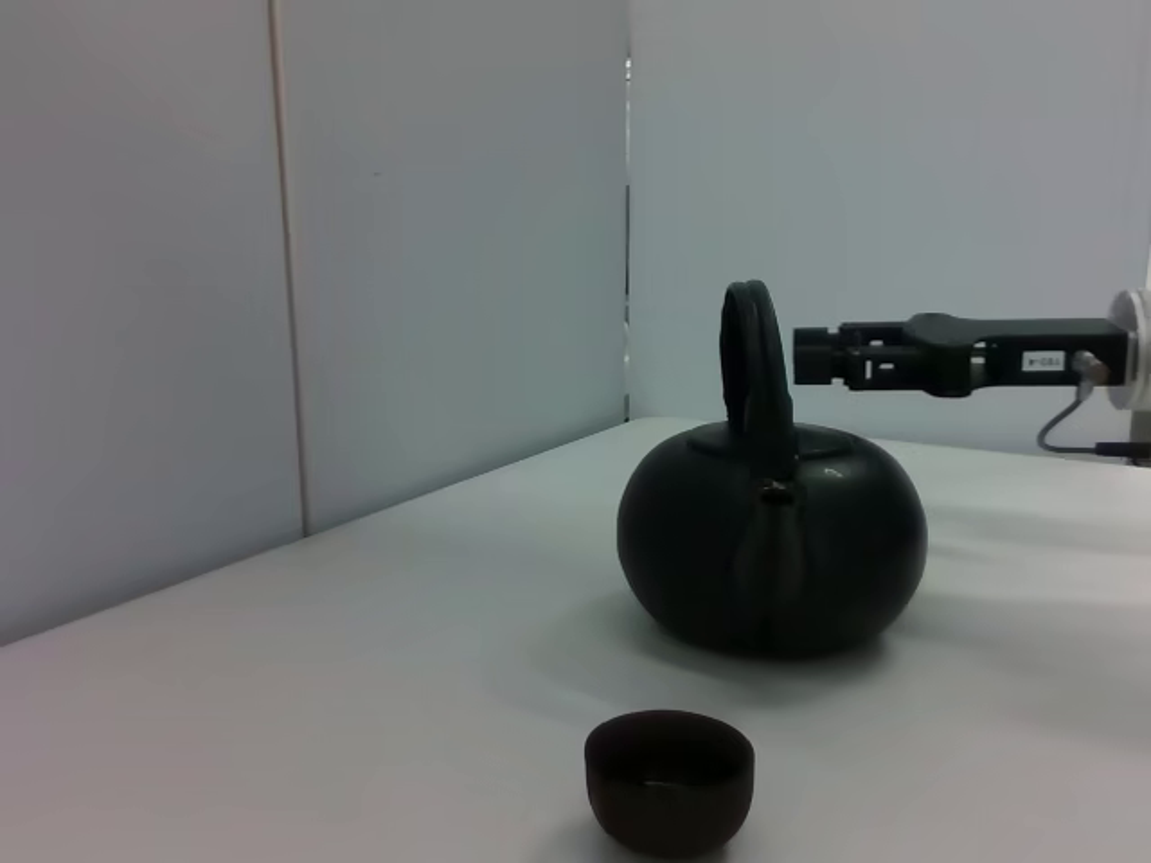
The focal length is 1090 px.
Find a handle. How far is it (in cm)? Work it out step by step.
Position in the image: (758, 396)
Edges: (737, 282), (772, 481)
Size in the image = sqrt((772 - 737)^2 + (481 - 282)^2) = 202 px
True size: about 8.6 cm
Distance = focal length * true size / size in the image = 1090 * 8.6 / 202 = 46.4 cm
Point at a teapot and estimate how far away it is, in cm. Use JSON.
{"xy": [774, 534], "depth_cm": 41.9}
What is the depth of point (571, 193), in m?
0.844
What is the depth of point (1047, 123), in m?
0.759
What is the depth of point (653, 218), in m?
0.920
